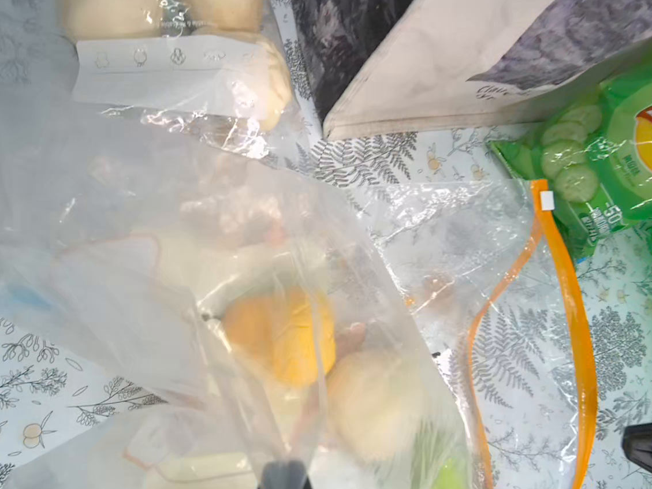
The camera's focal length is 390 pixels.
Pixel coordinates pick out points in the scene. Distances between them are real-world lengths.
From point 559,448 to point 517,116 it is 333 mm.
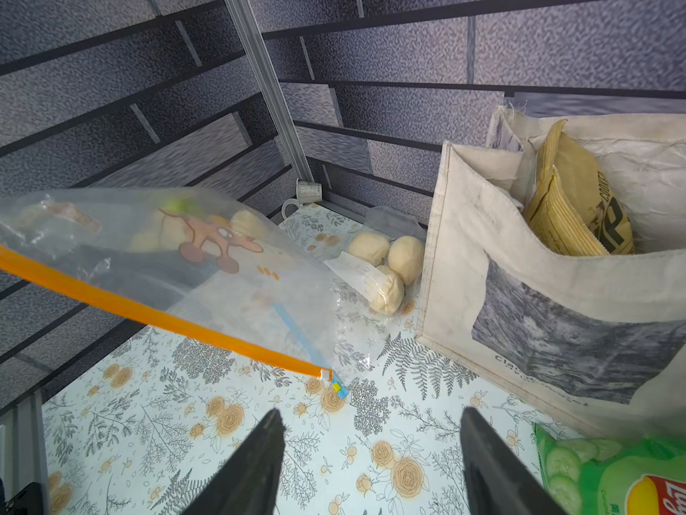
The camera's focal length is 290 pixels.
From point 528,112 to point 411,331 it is 355 mm.
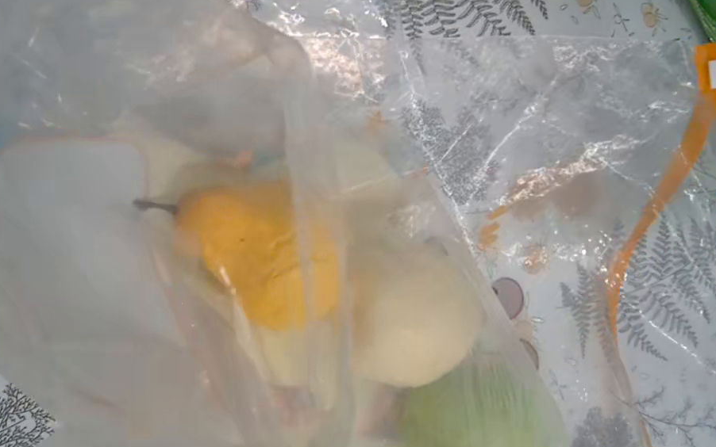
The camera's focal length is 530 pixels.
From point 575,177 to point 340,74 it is 180 mm.
